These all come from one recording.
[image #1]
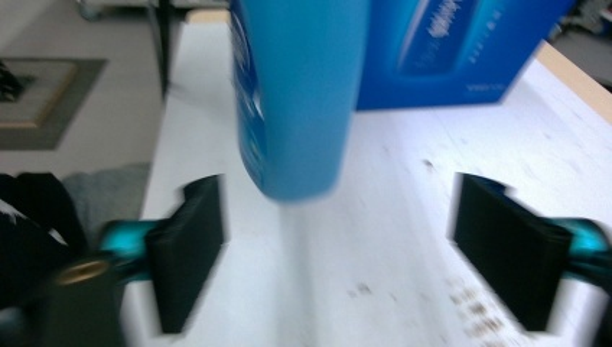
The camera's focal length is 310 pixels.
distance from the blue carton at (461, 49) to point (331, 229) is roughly 9 inches
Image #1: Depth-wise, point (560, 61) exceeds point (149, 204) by 9 inches.
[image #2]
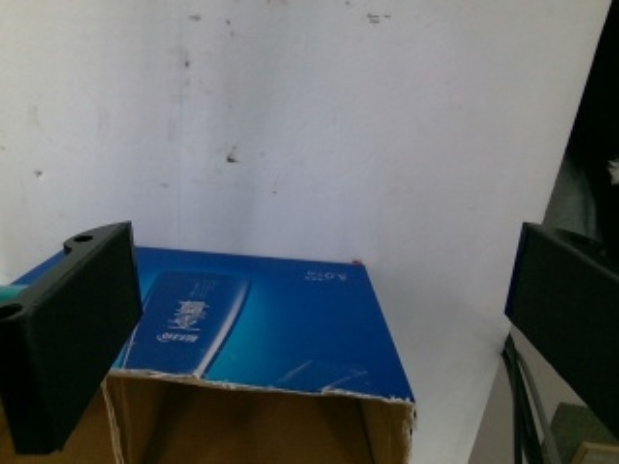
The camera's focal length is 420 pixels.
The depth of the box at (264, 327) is 10 inches.
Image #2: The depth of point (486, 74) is 12 inches.
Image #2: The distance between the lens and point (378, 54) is 12 inches.
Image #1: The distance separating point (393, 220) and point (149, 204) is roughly 8 inches.
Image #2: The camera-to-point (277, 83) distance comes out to 12 inches.
